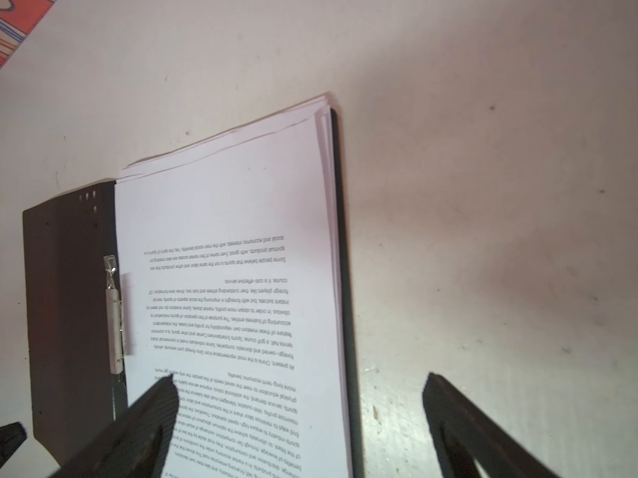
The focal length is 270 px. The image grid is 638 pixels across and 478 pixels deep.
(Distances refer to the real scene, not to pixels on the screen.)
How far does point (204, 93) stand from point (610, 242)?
249 millimetres

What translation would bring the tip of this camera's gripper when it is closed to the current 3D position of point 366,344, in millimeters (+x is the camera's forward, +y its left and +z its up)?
(60, -34, -5)

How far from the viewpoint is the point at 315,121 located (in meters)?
0.165

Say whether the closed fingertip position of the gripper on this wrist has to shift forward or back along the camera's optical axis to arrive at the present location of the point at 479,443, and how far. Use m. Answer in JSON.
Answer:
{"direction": "back", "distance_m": 0.025}

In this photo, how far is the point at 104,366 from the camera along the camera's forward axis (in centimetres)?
26.8

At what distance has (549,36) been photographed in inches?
4.73

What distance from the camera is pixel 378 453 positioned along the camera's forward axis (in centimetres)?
15.2

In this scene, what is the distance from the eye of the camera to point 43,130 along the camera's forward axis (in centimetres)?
33.4

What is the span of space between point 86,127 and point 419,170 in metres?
0.357

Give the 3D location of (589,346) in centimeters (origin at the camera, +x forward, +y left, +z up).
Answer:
(11.6, -10.8, -4.0)

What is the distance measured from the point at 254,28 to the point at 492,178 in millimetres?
176

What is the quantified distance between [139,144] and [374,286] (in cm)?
24.7

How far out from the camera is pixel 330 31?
16.1cm

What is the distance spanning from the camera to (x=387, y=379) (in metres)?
0.150

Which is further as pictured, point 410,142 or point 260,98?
point 260,98

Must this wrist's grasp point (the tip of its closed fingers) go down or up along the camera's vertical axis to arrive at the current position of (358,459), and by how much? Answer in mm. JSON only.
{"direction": "down", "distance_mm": 69}

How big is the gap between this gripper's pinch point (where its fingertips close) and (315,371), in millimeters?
77

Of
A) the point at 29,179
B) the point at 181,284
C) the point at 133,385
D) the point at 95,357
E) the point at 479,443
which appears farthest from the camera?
the point at 29,179

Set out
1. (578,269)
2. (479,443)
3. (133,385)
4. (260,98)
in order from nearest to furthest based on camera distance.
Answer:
(479,443) → (578,269) → (260,98) → (133,385)

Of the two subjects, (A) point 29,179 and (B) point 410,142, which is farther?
(A) point 29,179

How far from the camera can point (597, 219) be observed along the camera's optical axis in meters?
0.115

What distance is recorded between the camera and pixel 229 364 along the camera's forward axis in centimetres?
19.7

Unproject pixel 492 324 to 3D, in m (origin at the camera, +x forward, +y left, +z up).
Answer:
(0.130, -0.079, -0.037)

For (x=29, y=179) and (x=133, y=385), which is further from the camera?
(x=29, y=179)

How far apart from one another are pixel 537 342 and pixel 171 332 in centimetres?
24.8

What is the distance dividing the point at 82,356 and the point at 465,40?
0.429m

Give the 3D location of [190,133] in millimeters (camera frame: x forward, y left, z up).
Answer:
(214, 107, 82)
